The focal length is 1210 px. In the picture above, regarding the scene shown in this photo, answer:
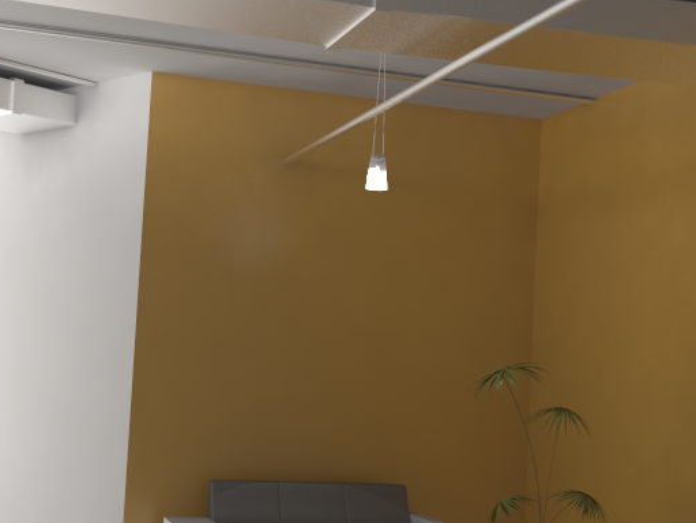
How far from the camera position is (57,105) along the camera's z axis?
1189cm

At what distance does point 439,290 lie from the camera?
12.1 meters

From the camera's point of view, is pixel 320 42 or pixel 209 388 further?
pixel 209 388

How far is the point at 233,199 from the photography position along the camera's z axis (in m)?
11.5

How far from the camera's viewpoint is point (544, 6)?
768 centimetres

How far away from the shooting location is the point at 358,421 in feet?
38.4

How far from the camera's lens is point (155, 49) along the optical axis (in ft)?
34.4

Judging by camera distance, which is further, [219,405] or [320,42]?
[219,405]

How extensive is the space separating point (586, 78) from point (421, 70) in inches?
57.5

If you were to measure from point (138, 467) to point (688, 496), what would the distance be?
484cm

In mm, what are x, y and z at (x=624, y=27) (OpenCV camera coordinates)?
(1785, -1508, 7855)

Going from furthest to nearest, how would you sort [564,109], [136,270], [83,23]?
[564,109]
[136,270]
[83,23]

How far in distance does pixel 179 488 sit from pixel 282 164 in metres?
3.22

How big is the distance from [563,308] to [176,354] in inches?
148

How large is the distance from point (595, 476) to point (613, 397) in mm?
769

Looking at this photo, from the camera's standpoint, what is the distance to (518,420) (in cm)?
1223

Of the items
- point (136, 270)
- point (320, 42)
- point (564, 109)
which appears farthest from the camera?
point (564, 109)

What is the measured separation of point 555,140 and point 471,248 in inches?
53.9

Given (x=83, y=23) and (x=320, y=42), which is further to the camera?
(x=83, y=23)

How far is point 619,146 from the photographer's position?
1101cm

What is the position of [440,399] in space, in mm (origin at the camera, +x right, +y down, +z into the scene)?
(918, 1373, 11981)

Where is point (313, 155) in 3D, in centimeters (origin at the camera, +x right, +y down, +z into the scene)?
(-33, -102, 1174)

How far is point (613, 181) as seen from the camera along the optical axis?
1105 centimetres
